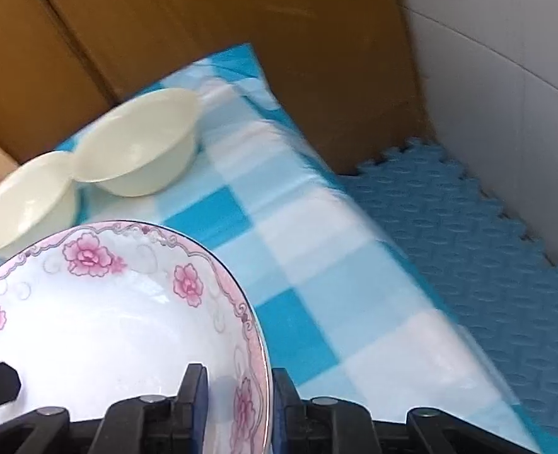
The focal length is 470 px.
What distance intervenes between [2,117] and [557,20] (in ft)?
1.813

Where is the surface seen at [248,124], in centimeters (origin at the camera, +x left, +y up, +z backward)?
(2.5, 8.5, -38.6)

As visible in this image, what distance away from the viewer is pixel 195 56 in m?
0.489

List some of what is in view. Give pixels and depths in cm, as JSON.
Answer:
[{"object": "floral plate", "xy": [100, 328], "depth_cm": 18.0}]

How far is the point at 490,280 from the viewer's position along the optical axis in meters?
0.531

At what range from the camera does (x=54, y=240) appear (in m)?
0.191

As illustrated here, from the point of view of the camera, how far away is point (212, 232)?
30.9 centimetres

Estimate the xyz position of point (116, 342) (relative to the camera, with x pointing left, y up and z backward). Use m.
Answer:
(0.065, -0.046, -0.176)

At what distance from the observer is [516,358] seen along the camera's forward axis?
45.7cm

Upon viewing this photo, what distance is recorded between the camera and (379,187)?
68.0 centimetres

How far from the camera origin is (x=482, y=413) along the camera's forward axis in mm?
177

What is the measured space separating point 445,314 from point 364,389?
0.056 meters

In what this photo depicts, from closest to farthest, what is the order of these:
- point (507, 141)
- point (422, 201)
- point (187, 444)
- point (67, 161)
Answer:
1. point (187, 444)
2. point (67, 161)
3. point (507, 141)
4. point (422, 201)

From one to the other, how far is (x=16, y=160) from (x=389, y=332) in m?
0.447

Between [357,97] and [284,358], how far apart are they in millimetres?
465

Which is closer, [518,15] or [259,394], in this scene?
[259,394]

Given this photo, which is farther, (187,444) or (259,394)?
(259,394)

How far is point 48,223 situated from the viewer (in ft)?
1.076
